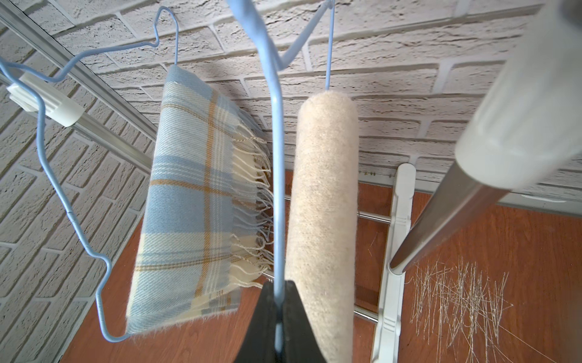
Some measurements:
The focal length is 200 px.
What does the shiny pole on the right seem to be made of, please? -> Metal, with white plastic-like fittings
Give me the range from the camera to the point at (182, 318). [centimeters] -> 26.1
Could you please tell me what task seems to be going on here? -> Textiles seem to be getting hung on or taken off a rack using hangers.
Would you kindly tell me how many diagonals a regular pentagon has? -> A regular pentagon has five diagonals.
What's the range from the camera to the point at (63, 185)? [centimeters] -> 54.6
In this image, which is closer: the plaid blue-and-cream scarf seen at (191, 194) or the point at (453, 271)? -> plaid blue-and-cream scarf seen at (191, 194)
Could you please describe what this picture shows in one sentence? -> A plaid fringed cloth and a fuzzy cream-coloured textile hang from light blue hangers on a rack, with white brick-patterned walls and a reddish-brown floor behind them.
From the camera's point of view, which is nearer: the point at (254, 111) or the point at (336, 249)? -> point at (336, 249)
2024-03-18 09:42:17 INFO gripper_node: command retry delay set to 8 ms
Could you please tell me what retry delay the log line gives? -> 8 ms
